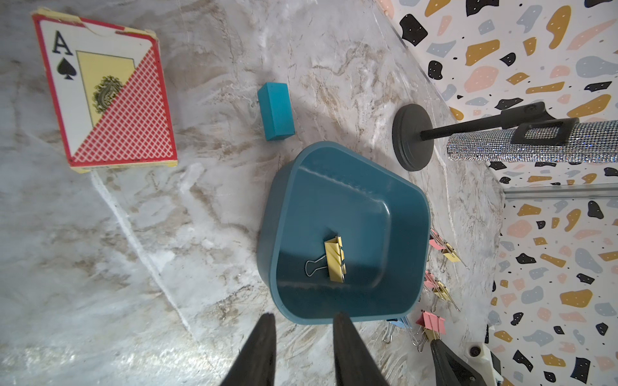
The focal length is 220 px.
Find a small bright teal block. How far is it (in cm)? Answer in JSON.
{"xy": [273, 94], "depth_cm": 22.1}
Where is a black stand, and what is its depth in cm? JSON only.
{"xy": [415, 134], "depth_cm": 38.1}
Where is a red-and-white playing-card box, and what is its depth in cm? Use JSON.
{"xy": [101, 59], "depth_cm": 15.3}
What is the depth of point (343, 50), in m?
0.31
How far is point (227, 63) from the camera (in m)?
0.22
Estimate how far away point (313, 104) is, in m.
0.28
